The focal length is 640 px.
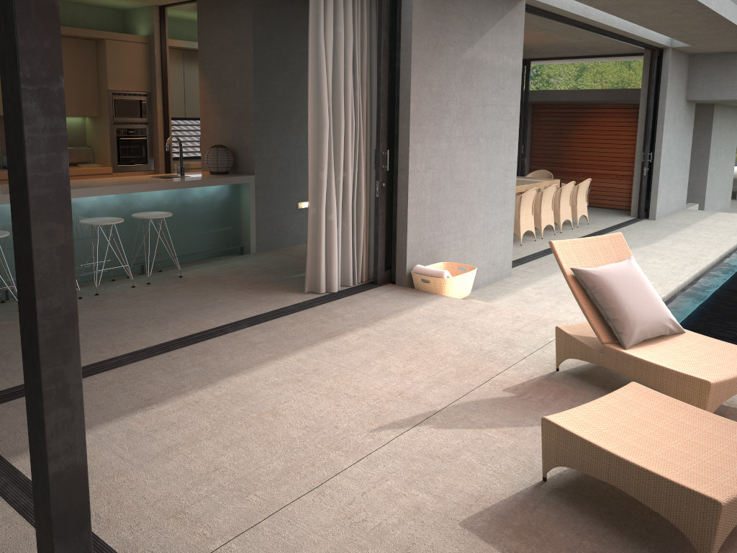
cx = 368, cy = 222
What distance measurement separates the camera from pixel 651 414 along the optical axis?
2881 mm

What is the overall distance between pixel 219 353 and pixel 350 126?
2.40 m

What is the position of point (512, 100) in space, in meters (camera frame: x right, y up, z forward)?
(1.64, 1.40, 7.27)

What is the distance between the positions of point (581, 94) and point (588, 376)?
11685mm

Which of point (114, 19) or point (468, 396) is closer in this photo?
point (468, 396)

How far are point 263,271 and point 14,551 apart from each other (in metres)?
4.26

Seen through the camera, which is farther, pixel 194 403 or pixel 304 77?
pixel 304 77

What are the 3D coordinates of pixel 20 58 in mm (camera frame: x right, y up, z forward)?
(-942, 445, 1721)

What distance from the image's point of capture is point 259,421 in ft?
10.9

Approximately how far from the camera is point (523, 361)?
13.8ft

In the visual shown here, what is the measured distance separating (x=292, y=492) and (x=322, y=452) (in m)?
0.35

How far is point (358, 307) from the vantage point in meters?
5.37

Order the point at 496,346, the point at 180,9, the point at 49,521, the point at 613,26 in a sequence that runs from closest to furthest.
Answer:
the point at 49,521 < the point at 496,346 < the point at 180,9 < the point at 613,26

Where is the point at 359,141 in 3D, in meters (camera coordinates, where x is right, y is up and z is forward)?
(-0.08, 0.75, 5.86)

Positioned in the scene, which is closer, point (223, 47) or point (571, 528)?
point (571, 528)

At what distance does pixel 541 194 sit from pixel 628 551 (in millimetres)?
8052

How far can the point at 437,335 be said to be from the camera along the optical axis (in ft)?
15.5

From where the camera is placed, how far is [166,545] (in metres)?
2.36

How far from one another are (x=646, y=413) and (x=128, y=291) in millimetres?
4409

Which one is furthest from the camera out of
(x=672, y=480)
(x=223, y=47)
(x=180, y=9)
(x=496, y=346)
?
(x=180, y=9)

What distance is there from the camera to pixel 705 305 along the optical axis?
6.66m

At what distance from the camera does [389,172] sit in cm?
601

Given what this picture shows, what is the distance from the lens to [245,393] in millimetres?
3671
